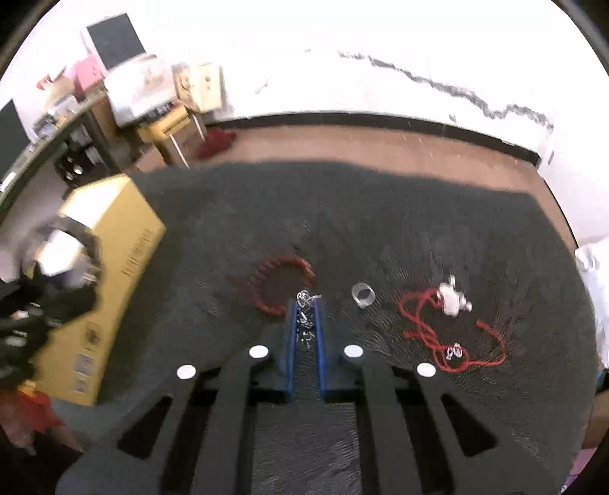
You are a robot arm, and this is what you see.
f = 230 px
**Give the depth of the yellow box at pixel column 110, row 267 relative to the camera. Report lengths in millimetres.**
224 millimeters

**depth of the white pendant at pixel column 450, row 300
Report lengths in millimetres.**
193 millimeters

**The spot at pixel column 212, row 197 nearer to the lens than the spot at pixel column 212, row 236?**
No

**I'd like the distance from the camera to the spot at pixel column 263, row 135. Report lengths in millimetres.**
1416 millimeters

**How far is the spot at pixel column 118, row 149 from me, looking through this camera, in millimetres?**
1020 millimeters

